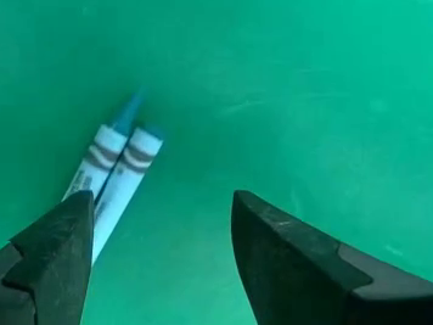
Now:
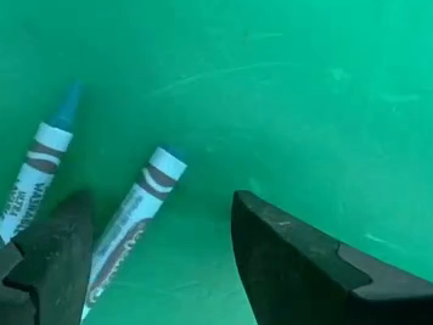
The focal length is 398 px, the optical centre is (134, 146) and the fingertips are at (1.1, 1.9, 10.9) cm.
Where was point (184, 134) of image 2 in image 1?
[232, 149]
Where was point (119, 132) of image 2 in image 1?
[171, 140]
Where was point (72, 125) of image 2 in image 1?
[129, 130]
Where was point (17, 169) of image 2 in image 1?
[77, 167]
